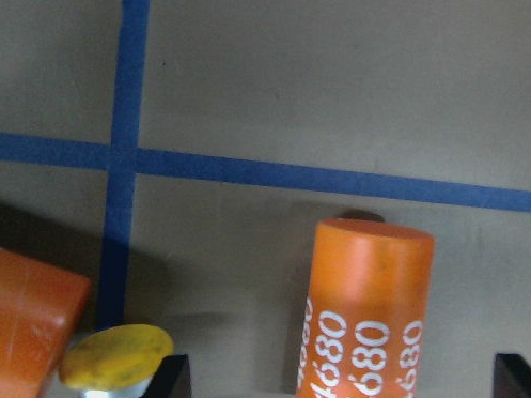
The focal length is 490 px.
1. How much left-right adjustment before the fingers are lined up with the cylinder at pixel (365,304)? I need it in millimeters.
8 mm to the right
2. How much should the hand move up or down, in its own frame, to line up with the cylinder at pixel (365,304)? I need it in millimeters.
14 mm up
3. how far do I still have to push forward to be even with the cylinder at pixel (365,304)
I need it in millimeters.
14 mm
